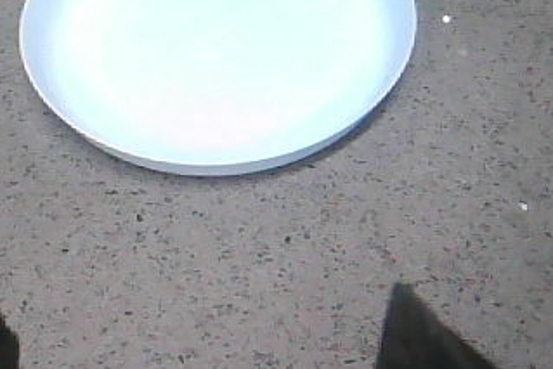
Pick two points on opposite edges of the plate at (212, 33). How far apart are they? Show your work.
Real size ≈ 18.2 cm
Edges: (19, 33), (413, 33)
Apparent size = 413 − 19 = 394 px
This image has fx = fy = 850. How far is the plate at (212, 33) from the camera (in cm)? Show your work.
Distance = focal length × real size ÷ apparent size = 850 × 18.2 ÷ 394 = 39.3 cm
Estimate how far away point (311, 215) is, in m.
0.35
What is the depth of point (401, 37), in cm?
38.9
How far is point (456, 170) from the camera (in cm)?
35.8
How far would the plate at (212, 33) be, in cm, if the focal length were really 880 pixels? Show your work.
Distance = focal length × real size ÷ apparent size = 880 × 18.2 ÷ 394 = 40.6 cm
